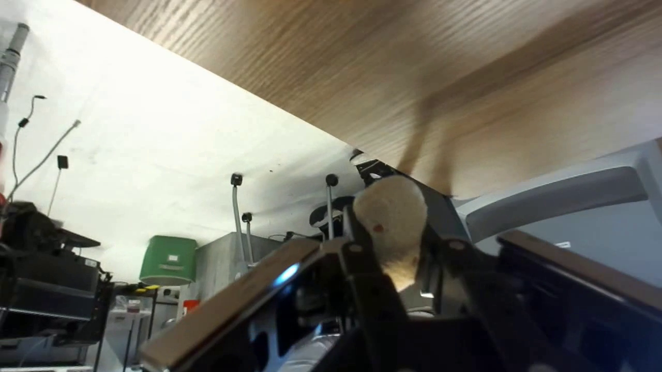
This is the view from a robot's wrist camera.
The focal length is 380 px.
Of pixel 441,53 and pixel 360,142, the more remote from the camera is pixel 360,142.
From the viewpoint of this photo, pixel 312,260 is 12.8 centimetres away.
From the camera's viewpoint, the closer of pixel 391,106 and pixel 336,57 is pixel 336,57.
